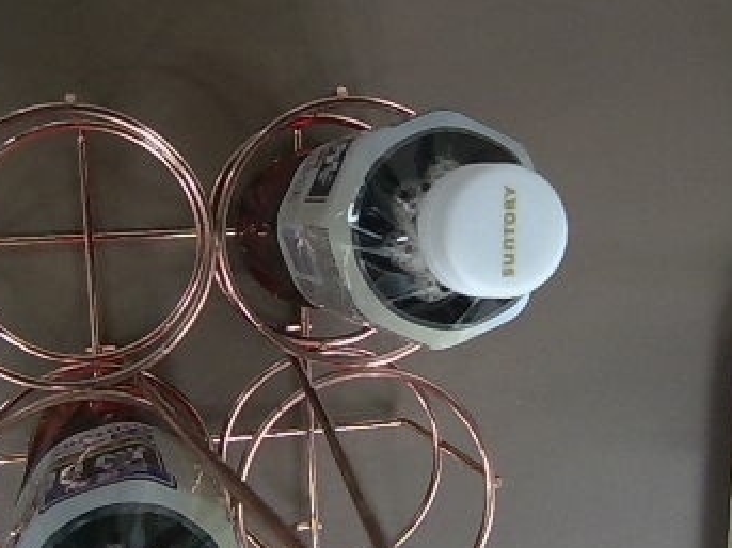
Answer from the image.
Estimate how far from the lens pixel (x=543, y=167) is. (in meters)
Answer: 0.446 metres
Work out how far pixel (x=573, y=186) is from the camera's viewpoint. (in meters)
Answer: 0.449 metres
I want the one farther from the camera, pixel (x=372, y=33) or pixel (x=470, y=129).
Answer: Pixel (x=372, y=33)
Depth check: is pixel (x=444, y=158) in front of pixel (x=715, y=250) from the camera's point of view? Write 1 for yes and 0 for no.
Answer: 1
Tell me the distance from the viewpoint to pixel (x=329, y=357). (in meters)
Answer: 0.426 metres
